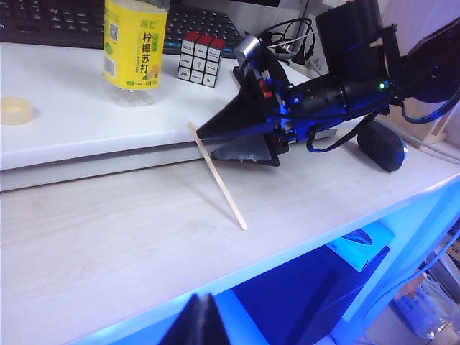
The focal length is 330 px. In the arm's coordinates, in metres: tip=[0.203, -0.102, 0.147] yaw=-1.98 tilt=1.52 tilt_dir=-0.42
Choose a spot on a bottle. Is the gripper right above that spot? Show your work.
Bottle: at (134, 23)
Going straight down, the gripper lands: below the picture
Gap right in the picture ≈ -0.100 m
Gap up in the picture ≈ 0.298 m
Picture right, in the arm's axes = (cos(yaw), sin(yaw)) = (cos(-1.98), sin(-1.98)) = (-0.398, -0.917)
Picture up, in the arm's axes = (-sin(yaw), cos(yaw)) = (0.917, -0.398)
Move = gap right * picture right + gap up * picture up = -0.100 * (-0.398, -0.917) + 0.298 * (0.917, -0.398) = (0.313, -0.027) m
New position = tip + move = (0.203, -0.102) + (0.313, -0.027) = (0.516, -0.129) m
Distance to move = sqrt(0.313^2 + (-0.027)^2) = 0.314 m
Lined up (within 0.02 m)? 0.314 >= 0.02, so no
